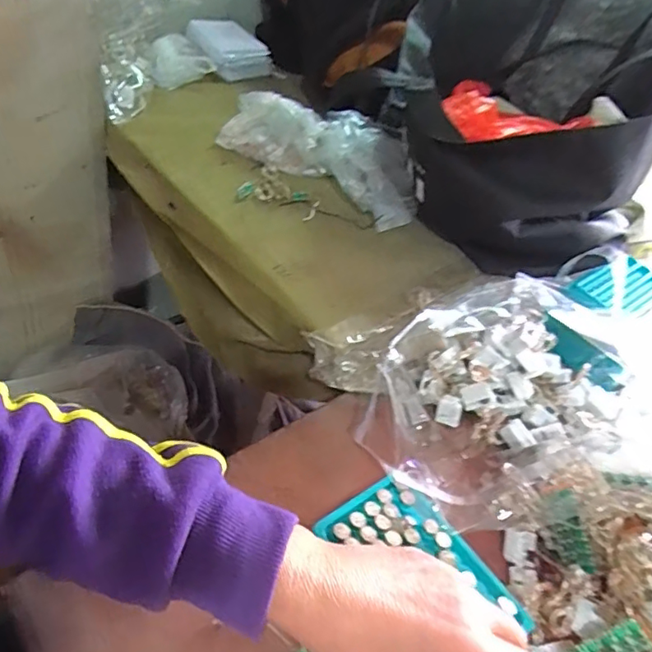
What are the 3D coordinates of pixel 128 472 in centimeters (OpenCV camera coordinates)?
(-10.6, 7.8, 27.8)

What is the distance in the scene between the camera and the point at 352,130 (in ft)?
2.219

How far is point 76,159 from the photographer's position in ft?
2.410

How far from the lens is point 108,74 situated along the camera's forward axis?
2.279ft

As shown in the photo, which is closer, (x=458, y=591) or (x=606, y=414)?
(x=458, y=591)

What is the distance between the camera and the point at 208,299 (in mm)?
653

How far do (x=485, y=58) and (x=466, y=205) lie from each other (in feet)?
1.079

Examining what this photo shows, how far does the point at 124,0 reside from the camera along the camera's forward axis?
669 mm

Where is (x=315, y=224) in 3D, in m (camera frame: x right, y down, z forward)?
(-0.016, -0.122, 0.645)

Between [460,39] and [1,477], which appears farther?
[460,39]

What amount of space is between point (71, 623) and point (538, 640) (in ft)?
1.029

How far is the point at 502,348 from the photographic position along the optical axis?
53.9 centimetres

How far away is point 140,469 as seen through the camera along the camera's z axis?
0.277 meters

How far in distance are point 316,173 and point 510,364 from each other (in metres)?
0.368

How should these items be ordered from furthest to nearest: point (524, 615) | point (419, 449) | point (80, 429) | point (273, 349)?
point (273, 349), point (419, 449), point (524, 615), point (80, 429)

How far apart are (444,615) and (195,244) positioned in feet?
1.454

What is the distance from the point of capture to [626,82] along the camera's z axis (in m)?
0.787

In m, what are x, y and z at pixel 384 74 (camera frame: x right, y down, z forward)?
(0.062, -0.282, 0.610)

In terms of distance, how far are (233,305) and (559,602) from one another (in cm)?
38.6

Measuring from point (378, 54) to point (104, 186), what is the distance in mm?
468

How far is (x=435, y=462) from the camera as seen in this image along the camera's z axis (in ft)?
1.693

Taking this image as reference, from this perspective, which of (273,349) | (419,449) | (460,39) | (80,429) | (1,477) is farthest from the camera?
(460,39)

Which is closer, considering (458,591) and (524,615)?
(458,591)
